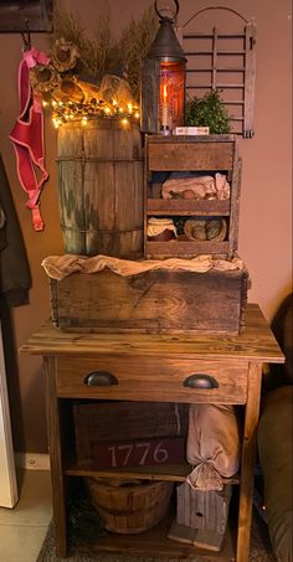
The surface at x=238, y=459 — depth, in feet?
7.7 feet, roughly.
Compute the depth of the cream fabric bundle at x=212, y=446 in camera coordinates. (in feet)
It's 7.6 feet away.
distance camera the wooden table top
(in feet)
The camera is 7.3 feet from the wooden table top.
